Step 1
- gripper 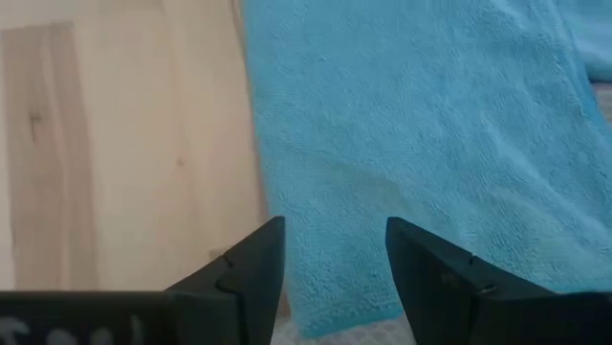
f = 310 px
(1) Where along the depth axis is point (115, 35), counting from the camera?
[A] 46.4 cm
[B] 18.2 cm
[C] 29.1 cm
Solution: [B] 18.2 cm
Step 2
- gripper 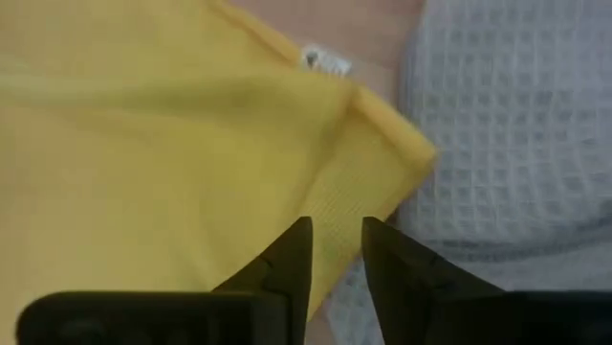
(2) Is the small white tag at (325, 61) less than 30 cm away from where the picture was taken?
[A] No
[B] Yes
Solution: [B] Yes
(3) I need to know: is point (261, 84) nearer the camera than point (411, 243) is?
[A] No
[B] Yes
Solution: [A] No
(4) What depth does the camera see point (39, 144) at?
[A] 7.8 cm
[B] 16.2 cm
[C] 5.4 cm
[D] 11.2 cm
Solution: [B] 16.2 cm
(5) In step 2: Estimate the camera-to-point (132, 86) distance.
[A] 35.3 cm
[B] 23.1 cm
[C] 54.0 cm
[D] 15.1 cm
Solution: [D] 15.1 cm
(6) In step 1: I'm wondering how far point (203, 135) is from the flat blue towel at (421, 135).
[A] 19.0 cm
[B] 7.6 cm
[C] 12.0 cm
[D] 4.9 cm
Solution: [C] 12.0 cm
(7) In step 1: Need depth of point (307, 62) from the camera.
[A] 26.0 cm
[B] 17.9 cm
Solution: [B] 17.9 cm
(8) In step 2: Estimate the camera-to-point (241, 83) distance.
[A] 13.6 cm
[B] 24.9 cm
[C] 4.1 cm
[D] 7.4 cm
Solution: [A] 13.6 cm
